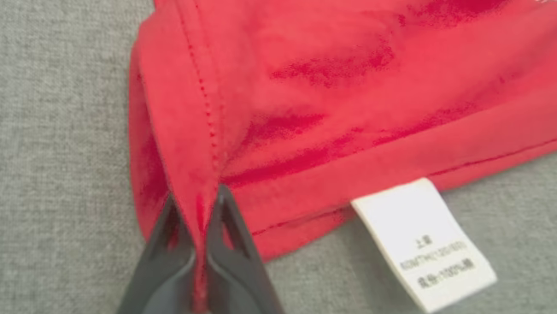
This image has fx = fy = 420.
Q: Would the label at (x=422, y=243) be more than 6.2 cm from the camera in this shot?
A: Yes
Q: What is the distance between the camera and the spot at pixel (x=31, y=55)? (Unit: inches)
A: 4.3 in
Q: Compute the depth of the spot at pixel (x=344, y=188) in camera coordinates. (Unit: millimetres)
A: 129 mm
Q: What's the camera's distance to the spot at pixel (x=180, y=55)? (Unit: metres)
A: 0.113 m
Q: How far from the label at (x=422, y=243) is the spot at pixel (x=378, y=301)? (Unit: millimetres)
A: 20 mm
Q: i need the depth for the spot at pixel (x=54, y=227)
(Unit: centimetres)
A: 8.8 cm
